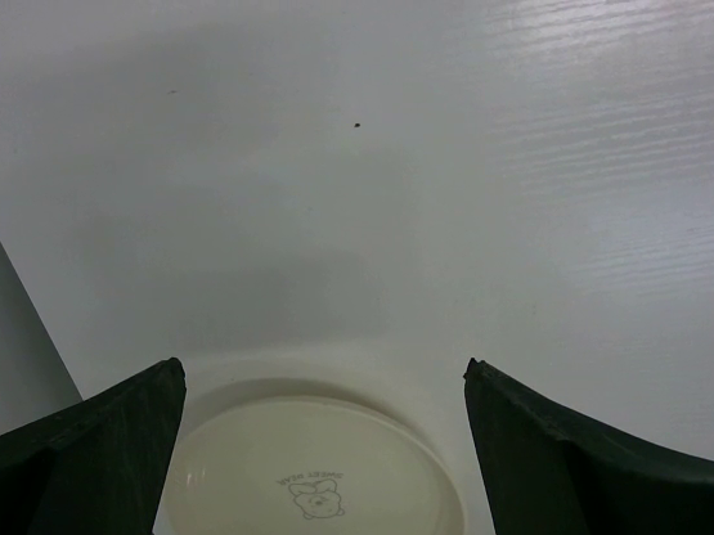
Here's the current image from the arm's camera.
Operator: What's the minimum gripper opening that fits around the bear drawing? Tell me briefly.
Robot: In reality, the bear drawing is 31 mm wide.
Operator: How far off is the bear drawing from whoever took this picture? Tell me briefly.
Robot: In this image, the depth of the bear drawing is roughly 345 mm.
